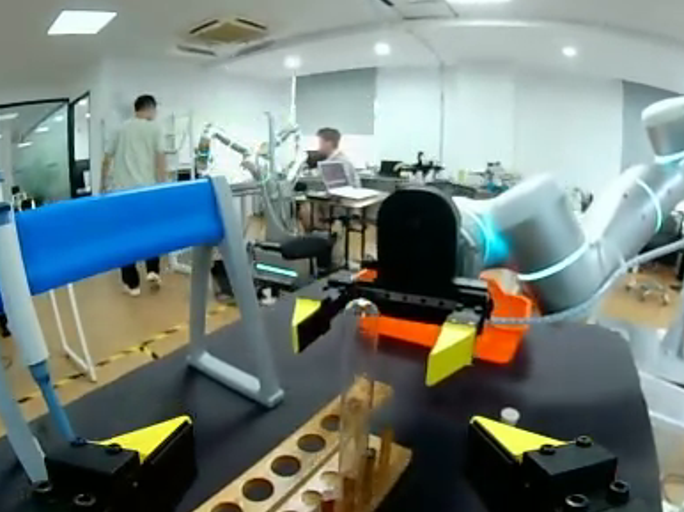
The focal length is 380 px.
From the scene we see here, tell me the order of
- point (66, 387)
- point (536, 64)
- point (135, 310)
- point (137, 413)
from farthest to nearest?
point (536, 64), point (135, 310), point (66, 387), point (137, 413)

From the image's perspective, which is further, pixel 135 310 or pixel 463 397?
pixel 135 310

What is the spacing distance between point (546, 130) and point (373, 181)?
2.51m

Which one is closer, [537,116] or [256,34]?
[256,34]

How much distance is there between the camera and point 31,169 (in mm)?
3969

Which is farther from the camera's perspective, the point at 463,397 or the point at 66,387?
the point at 66,387

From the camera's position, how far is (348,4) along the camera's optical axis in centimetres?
311.9

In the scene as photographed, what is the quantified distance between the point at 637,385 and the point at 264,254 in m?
2.72

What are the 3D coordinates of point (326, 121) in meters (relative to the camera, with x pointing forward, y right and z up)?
(5.974, -0.235, 2.241)

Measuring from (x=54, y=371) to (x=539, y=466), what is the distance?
2363 mm

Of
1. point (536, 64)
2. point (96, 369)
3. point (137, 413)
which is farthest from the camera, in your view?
point (536, 64)

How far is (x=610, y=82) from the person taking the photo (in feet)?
12.23

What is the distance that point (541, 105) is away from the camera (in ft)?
14.13

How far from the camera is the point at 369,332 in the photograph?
206 millimetres

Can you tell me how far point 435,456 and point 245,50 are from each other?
17.083ft

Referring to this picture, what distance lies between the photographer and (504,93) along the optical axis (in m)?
4.50

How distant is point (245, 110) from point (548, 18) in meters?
4.48

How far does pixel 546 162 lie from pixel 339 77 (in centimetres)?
343.9

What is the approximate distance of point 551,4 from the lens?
7.958 feet

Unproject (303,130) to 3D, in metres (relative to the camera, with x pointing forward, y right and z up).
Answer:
(6.233, -0.640, 2.180)

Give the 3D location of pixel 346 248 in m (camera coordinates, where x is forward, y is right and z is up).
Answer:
(3.333, 0.040, 0.062)

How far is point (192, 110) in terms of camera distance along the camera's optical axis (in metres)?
4.59

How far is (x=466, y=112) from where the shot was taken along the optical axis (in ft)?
15.82
